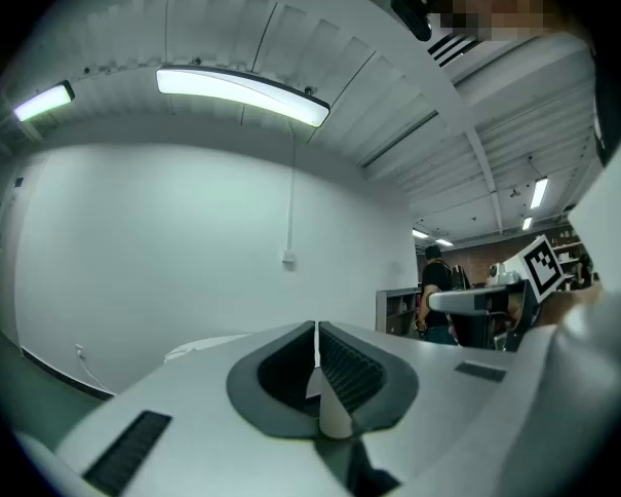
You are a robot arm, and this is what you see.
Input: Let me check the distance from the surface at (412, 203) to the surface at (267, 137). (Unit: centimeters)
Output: around 276.4 cm
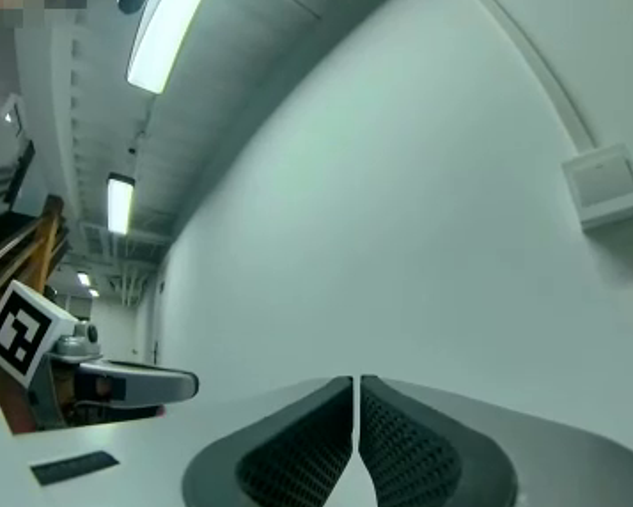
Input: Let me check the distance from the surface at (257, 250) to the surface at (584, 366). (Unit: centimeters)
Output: around 92.1 cm
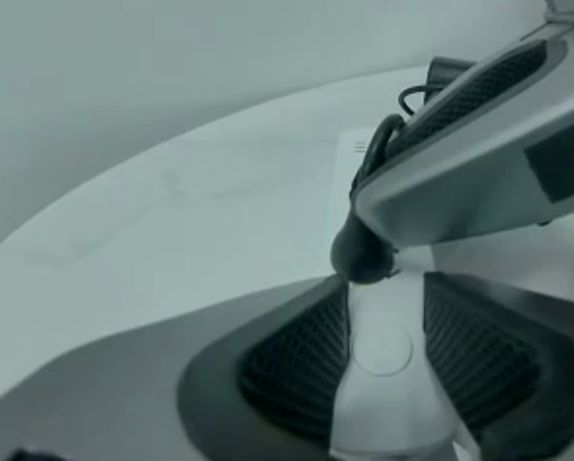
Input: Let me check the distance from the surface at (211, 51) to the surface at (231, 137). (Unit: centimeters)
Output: around 11.0 cm
